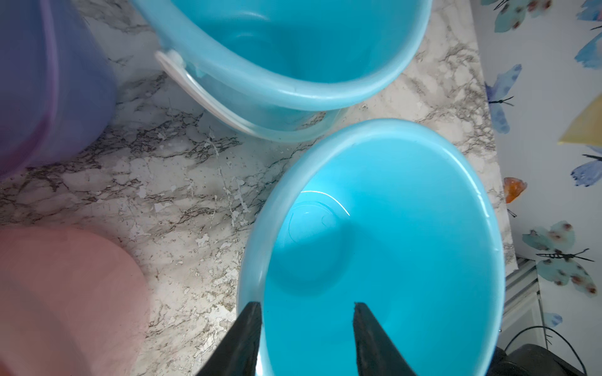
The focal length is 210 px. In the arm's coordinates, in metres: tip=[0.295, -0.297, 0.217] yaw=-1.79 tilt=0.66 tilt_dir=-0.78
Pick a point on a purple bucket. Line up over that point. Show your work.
Purple bucket: at (57, 89)
Going straight down, the gripper lands at: (246, 243)
Offset right in the picture: about -0.124 m
Offset up in the picture: about 0.108 m
Picture right, in the arm's axes = (cos(yaw), sin(yaw)) = (cos(-1.79), sin(-1.79)) = (-0.217, -0.976)
Picture up, in the arm's axes = (-sin(yaw), cos(yaw)) = (0.976, -0.217)
Move = offset right * picture right + offset up * picture up = -0.124 * (-0.217, -0.976) + 0.108 * (0.976, -0.217) = (0.132, 0.098) m
Goal = tip + move = (0.295, -0.297) + (0.132, 0.098) = (0.427, -0.199) m
Distance to move = sqrt(0.132^2 + 0.098^2) = 0.164 m
Lined up before moving (within 0.02 m)? 0.164 >= 0.02, so no
